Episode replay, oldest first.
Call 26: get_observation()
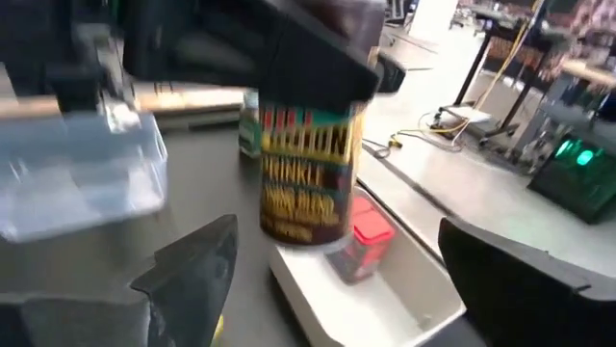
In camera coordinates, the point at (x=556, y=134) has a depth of 2.59 meters.
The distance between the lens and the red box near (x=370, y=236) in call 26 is 0.35 meters.
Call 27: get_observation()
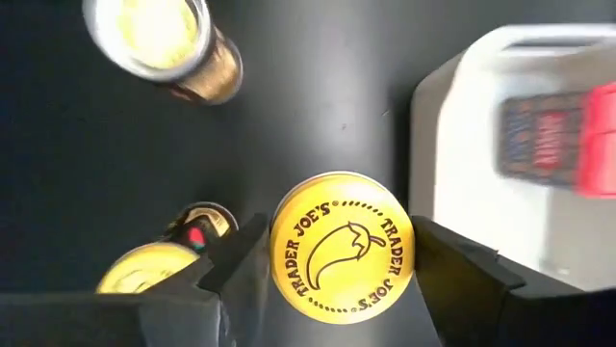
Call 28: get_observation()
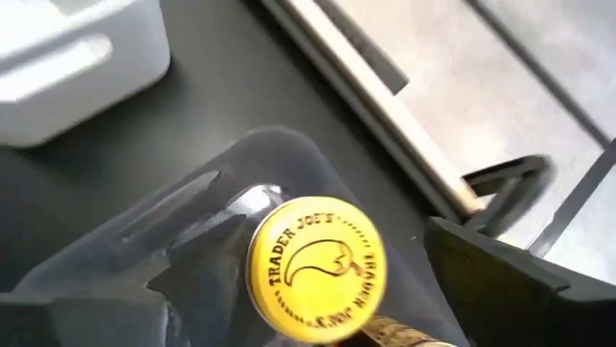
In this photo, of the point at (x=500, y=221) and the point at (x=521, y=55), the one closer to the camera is the point at (x=500, y=221).
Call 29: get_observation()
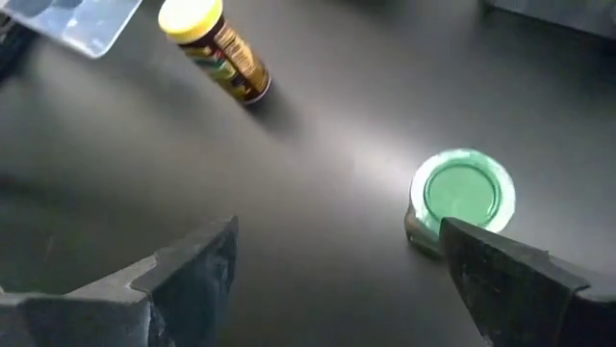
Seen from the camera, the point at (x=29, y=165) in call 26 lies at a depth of 0.44 meters.
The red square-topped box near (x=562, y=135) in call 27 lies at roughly 0.20 meters from the camera.
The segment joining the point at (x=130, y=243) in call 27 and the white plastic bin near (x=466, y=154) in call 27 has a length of 0.28 meters.
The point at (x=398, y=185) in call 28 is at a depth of 0.25 meters.
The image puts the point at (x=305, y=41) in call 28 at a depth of 0.25 meters.
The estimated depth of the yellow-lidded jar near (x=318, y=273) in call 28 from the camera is 0.09 meters.
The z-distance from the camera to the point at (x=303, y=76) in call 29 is 0.33 meters.
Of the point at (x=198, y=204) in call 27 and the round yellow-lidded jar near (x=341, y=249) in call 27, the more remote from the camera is the point at (x=198, y=204) in call 27.
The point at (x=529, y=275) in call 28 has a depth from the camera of 0.06 meters.
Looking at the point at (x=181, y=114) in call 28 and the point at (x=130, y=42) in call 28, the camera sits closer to the point at (x=130, y=42) in call 28.
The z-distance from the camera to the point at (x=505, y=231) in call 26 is 2.01 meters.
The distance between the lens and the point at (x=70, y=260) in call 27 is 0.24 meters.
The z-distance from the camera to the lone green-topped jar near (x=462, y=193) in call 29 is 0.14 meters.
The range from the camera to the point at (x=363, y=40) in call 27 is 0.24 meters.
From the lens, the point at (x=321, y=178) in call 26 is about 0.14 meters away.
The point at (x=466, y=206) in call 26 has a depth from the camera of 2.16 meters.
